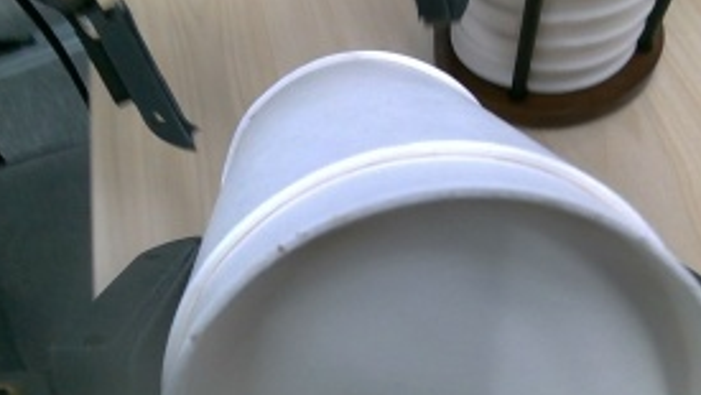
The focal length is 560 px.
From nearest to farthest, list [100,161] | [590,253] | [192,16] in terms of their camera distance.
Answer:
[590,253] → [100,161] → [192,16]

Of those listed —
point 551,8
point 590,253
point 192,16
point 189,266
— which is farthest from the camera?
point 192,16

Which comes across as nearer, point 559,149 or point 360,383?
point 360,383

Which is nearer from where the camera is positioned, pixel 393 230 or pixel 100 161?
pixel 393 230

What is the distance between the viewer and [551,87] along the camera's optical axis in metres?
0.253

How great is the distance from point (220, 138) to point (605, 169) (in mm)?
186

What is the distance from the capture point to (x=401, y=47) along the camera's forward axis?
302 millimetres

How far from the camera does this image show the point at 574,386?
0.067 metres

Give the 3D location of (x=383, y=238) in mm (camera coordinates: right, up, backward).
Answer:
(4, -5, -61)

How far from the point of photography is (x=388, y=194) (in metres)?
0.055

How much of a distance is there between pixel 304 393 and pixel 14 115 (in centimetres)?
147.4

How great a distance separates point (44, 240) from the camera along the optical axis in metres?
0.359

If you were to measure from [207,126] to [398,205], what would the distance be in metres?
0.257

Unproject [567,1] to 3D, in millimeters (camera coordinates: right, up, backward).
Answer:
(81, 73, -213)

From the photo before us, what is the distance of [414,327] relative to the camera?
0.064 metres

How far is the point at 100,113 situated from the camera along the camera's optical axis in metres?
0.313

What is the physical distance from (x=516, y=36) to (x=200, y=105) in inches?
6.55

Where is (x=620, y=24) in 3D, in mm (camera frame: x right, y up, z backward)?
(108, 69, -228)

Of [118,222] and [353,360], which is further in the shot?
[118,222]

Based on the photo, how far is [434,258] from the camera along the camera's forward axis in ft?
0.204

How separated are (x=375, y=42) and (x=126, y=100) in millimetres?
185

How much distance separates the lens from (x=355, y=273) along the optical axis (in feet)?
0.205

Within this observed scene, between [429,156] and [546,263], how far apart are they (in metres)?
0.018
